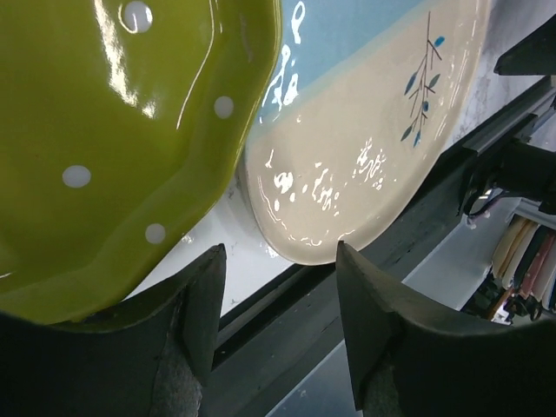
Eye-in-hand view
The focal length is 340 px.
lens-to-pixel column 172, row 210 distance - 4.6in
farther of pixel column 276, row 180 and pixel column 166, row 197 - Pixel column 276, row 180
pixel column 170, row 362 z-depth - 3.0in
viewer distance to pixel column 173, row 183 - 4.7in
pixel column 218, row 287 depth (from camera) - 5.1in
